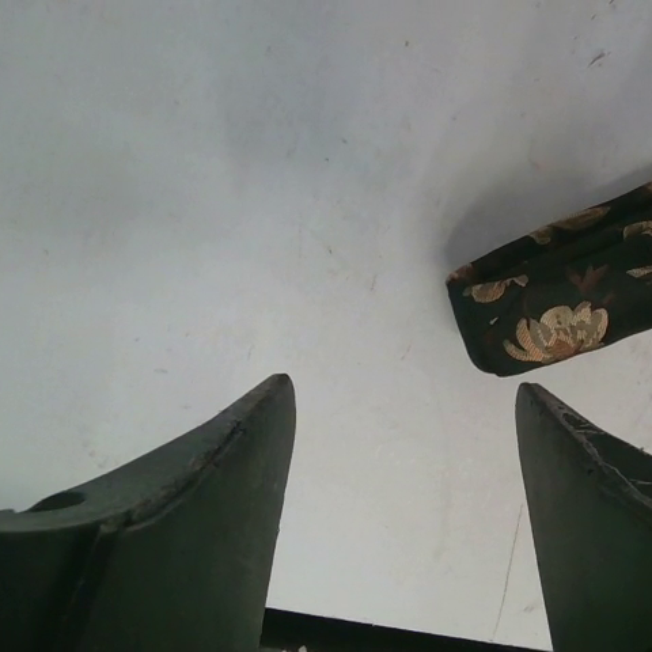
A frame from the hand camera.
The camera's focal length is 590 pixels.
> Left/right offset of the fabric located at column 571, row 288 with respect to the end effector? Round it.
right: 0.06m
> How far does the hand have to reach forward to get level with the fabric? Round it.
about 0.05m
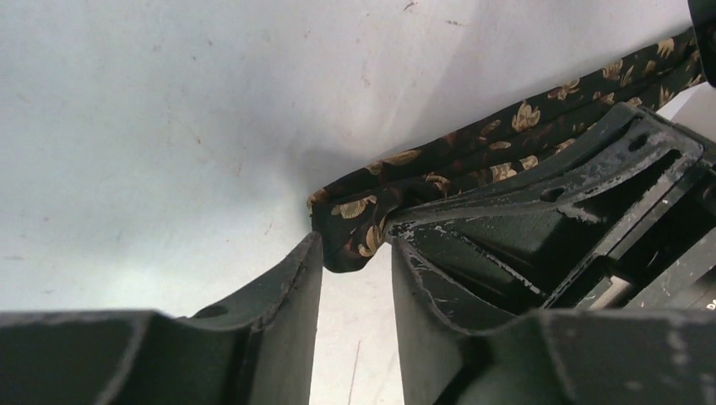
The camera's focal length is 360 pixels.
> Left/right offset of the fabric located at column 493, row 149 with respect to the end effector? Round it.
right: 0.09m
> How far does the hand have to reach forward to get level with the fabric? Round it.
about 0.09m
